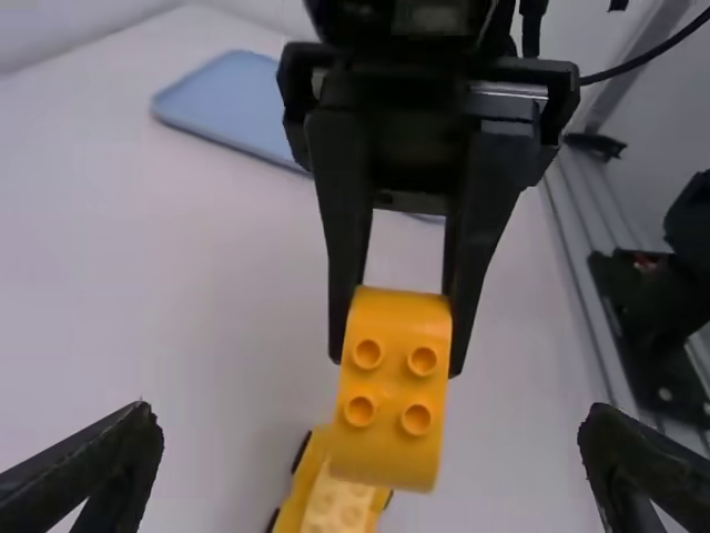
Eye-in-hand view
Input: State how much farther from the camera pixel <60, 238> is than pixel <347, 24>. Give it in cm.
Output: Pixel <60, 238> is farther by 19.5 centimeters.
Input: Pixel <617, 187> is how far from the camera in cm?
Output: 76.6 centimeters or so.
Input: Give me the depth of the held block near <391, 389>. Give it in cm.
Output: About 12.3 centimeters.
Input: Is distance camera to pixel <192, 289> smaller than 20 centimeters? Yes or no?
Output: No
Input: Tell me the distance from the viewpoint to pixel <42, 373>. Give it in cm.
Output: 26.2 centimeters from the camera.
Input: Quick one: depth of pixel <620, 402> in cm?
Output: It's roughly 38.3 centimeters from the lens.
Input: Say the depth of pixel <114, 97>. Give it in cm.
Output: Close to 49.3 centimeters.
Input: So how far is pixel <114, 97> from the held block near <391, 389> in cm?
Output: Roughly 52.7 centimeters.
